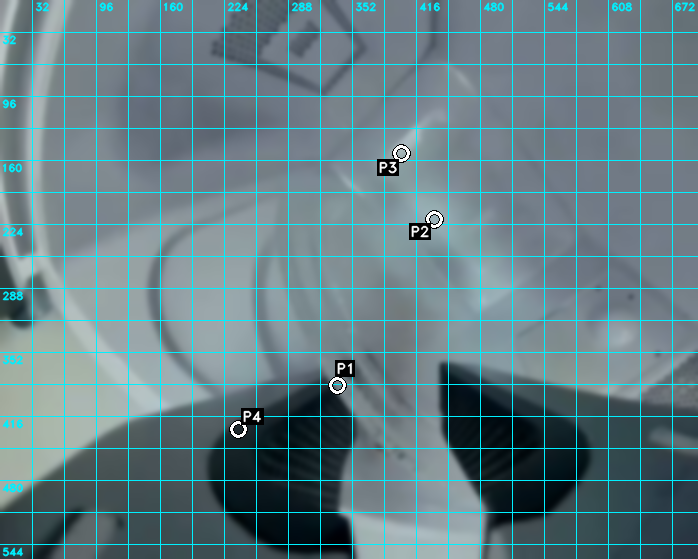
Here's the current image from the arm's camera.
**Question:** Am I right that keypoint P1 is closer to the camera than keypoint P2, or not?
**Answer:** Yep.

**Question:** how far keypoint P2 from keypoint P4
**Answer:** 26.0 cm.

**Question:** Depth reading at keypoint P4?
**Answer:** 5.0 cm.

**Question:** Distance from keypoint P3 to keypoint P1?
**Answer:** 23.6 cm.

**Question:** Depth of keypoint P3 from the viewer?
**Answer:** 23.4 cm.

